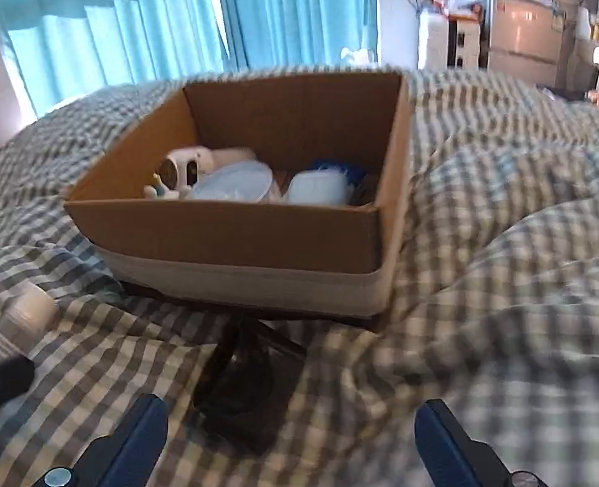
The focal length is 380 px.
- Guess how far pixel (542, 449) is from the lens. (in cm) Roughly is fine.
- 11 cm
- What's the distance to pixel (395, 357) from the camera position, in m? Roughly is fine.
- 0.21 m
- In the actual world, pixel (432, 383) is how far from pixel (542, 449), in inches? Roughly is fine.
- 4 in
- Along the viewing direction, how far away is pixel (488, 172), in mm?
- 329 mm
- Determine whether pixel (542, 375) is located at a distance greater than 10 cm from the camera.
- yes
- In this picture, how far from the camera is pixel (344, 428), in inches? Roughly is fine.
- 8 in
